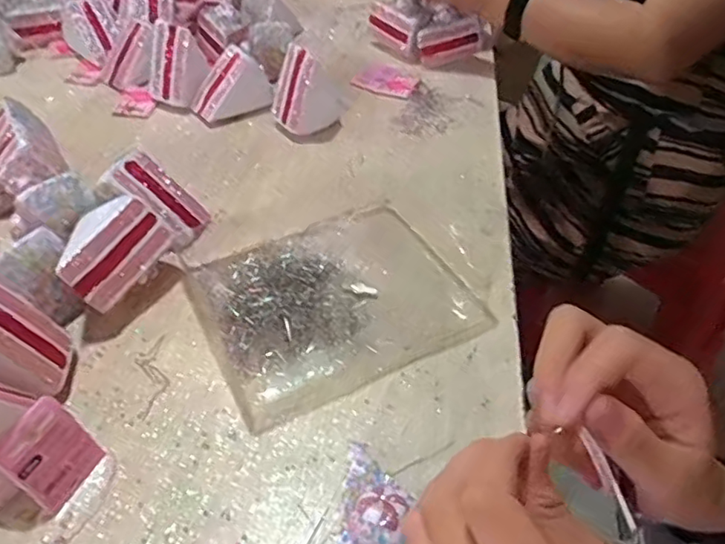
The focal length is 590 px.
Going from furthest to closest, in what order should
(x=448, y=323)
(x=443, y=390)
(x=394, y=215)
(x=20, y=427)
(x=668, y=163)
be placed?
(x=668, y=163) > (x=394, y=215) > (x=448, y=323) > (x=443, y=390) > (x=20, y=427)

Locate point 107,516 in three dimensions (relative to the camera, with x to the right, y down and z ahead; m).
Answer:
(-0.152, 0.146, 0.361)

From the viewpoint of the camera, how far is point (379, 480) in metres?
0.325

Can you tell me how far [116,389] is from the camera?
0.428m

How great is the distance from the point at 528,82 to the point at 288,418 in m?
0.733

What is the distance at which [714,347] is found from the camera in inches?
47.85

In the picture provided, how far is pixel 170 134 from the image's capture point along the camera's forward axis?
0.666 m

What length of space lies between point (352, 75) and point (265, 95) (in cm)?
13.7

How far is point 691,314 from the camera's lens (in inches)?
46.45

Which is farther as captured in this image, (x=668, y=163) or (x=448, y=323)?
(x=668, y=163)

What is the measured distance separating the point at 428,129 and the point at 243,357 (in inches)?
14.63

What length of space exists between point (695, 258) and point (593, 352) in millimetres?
1003

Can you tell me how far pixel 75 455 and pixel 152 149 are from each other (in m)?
0.371

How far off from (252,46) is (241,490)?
21.69 inches

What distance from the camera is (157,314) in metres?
0.478

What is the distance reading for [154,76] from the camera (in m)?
0.692

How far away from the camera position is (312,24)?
0.885m

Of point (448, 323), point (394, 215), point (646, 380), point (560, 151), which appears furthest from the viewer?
point (560, 151)

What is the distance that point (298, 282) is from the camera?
1.613ft

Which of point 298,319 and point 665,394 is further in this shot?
point 298,319

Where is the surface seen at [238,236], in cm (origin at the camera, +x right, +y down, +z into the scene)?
(-11.1, -3.2, 53.9)

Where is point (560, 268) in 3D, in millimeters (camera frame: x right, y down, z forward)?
(305, -5, 897)

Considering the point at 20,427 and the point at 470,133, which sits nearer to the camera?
the point at 20,427
